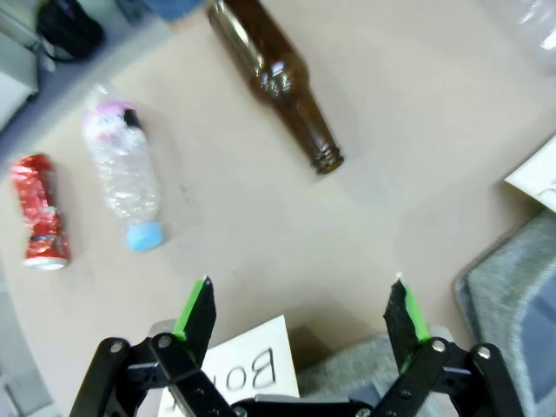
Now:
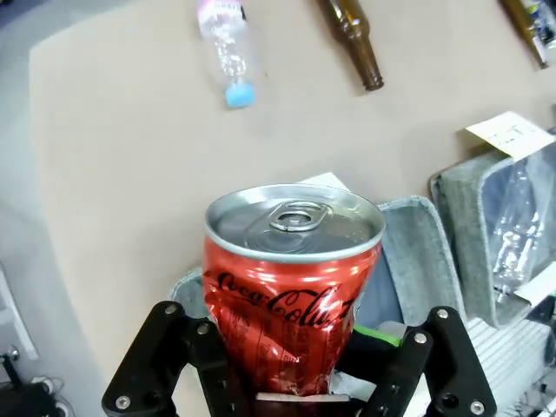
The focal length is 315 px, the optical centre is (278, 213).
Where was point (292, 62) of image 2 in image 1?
[213, 158]
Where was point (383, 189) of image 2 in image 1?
[376, 316]
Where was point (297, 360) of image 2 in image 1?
out of view
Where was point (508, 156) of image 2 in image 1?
out of view
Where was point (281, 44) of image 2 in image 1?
[196, 137]
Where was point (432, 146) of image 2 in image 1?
[455, 223]
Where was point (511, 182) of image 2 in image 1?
out of view
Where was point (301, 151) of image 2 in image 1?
[244, 287]
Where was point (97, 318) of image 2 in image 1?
out of view
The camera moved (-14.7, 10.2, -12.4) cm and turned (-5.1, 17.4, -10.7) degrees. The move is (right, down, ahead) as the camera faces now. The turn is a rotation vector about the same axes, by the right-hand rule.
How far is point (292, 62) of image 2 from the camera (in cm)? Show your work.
Same point in image 1: (213, 158)
Lens distortion: too large to triangulate
Depth ~ 37.4 cm
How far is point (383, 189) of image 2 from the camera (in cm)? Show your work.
Same point in image 1: (376, 316)
Lens distortion: too large to triangulate
Depth ~ 39.2 cm
